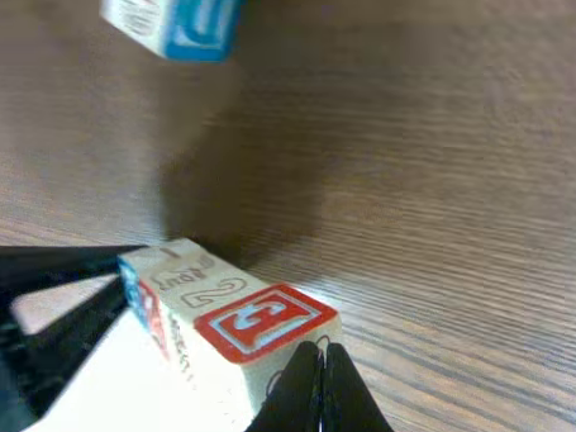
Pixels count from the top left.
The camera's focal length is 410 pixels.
Is the separation between the blue-faced block seen at <170, 15> and the camera under 7.2in? Answer yes or no.
Answer:
Yes.
Which is closer to the camera if you compare the point at <129, 331> and the point at <556, 364>?
Answer:
It looks like the point at <556, 364> is nearer.
Would you say the point at <422, 412> or the point at <391, 139> is farther from the camera?
Answer:
The point at <422, 412> is deeper.
